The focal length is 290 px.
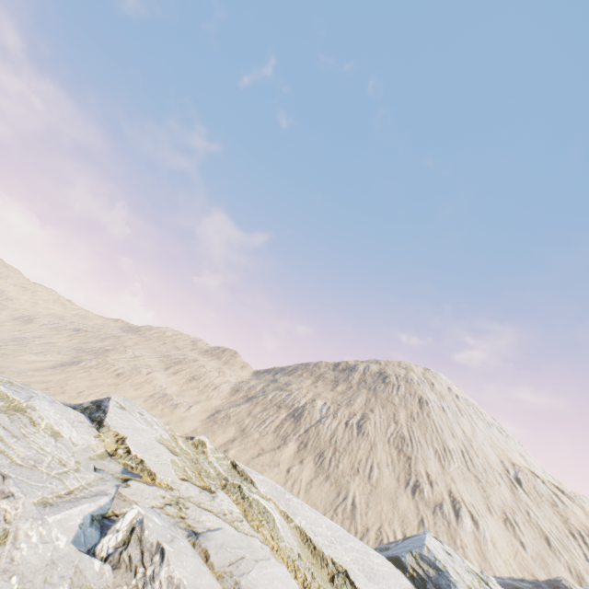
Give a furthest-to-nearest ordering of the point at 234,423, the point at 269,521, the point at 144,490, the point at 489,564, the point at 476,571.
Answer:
the point at 234,423
the point at 489,564
the point at 476,571
the point at 269,521
the point at 144,490

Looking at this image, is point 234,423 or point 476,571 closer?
point 476,571

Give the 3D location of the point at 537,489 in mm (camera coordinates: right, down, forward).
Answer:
(45383, 36290, 54906)

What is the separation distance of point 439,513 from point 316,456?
19817 mm

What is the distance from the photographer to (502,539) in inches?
1645

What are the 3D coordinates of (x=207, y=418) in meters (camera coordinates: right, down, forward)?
(-18.65, 26.55, 63.16)

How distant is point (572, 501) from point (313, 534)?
69.1 metres

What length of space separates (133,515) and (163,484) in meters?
5.86

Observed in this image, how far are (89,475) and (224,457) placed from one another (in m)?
8.28

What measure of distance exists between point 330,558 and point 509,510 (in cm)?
5167

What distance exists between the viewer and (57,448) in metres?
11.2

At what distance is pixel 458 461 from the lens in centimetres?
5625

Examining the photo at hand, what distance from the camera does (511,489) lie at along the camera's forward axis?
5322 centimetres

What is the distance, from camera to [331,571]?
14.4 metres

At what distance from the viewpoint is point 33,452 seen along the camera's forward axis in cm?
1046

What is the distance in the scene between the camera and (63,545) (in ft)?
20.3

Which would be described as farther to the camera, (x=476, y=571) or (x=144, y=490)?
(x=476, y=571)

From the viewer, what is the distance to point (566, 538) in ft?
147

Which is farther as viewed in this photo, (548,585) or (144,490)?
(548,585)

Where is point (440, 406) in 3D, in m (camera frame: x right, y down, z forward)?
(36.65, 28.10, 74.00)

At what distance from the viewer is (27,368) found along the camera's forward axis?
211 feet

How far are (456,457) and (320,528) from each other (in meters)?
53.7

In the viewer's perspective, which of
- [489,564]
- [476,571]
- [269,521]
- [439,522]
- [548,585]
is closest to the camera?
[269,521]
